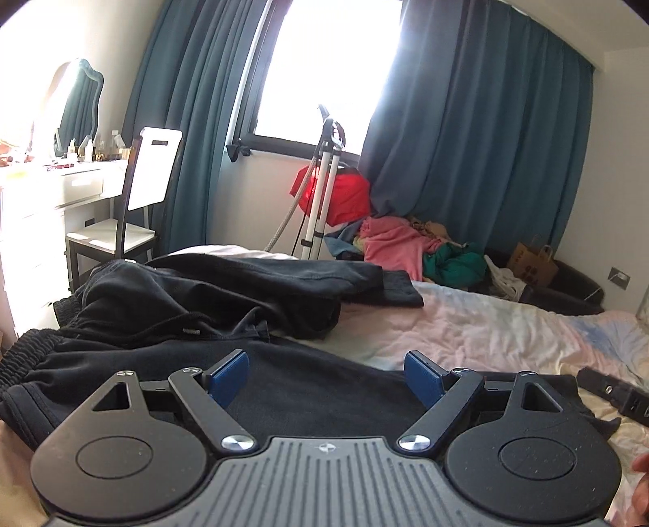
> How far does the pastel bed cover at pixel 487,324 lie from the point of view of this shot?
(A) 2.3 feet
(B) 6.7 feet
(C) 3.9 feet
A
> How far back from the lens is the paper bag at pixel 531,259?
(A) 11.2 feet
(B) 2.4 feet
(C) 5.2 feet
C
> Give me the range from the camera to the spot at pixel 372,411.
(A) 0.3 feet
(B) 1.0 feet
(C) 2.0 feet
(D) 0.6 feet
B
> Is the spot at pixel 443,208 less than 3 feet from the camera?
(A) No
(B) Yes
A
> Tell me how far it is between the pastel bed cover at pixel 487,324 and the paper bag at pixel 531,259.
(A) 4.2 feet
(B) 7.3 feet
A
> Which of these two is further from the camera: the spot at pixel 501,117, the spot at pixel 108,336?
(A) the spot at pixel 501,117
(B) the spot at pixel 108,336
A
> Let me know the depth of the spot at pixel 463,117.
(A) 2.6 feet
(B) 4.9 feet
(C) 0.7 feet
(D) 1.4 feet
B
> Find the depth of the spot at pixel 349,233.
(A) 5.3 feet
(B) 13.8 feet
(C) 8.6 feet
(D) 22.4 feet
A
